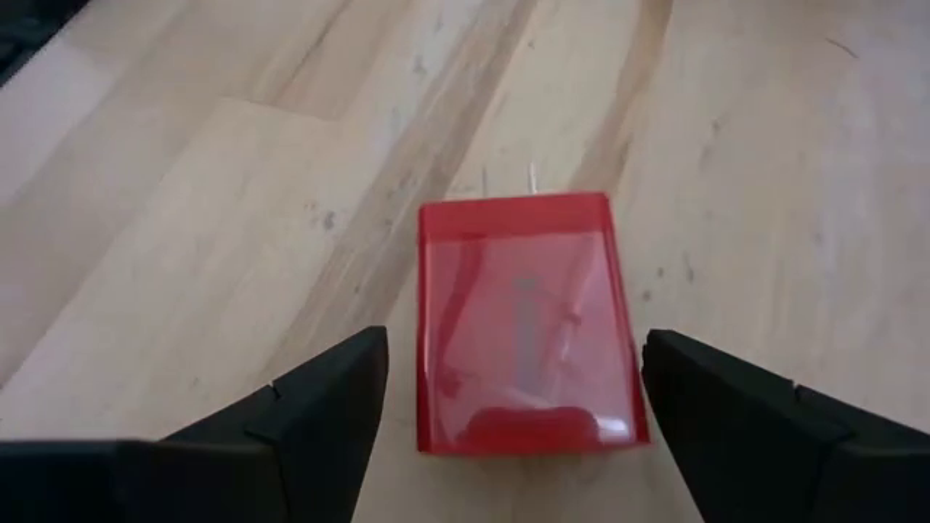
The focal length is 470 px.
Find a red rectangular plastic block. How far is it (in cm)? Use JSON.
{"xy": [528, 371], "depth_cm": 8.9}
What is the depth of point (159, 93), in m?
0.165
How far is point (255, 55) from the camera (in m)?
0.170
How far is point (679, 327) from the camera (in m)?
0.114
